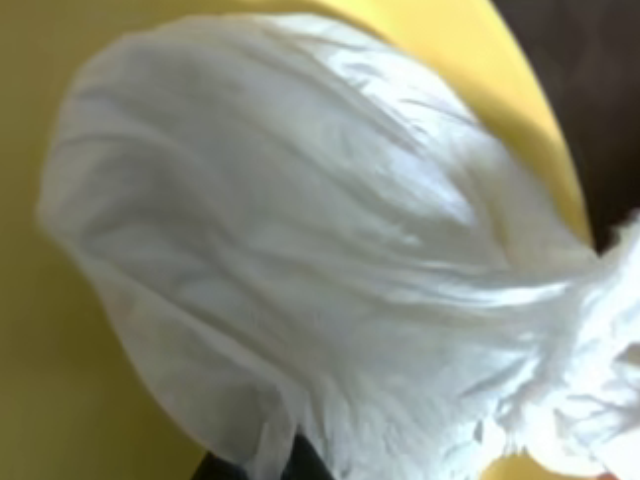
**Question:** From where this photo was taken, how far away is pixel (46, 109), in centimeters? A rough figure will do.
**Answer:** 10cm

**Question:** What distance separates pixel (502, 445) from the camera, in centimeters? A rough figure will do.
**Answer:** 11cm

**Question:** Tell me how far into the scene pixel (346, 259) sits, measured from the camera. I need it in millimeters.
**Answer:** 105mm

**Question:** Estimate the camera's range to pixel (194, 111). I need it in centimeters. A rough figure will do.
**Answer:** 10cm

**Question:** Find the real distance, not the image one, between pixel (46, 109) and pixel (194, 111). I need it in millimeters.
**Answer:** 24mm

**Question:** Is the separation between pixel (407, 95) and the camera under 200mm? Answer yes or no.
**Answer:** yes

